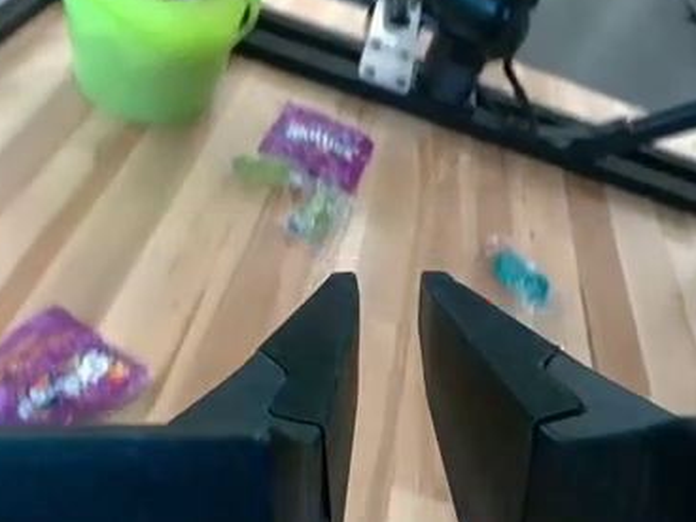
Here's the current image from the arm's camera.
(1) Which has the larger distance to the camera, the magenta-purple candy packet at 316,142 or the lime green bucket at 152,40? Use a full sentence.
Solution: Between the magenta-purple candy packet at 316,142 and the lime green bucket at 152,40, the one lying at greater depth is the magenta-purple candy packet.
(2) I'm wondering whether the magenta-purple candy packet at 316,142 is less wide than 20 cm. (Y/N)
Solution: Y
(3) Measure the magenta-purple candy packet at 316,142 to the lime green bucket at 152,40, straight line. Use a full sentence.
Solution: Between the magenta-purple candy packet at 316,142 and the lime green bucket at 152,40, the distance is 159 mm.
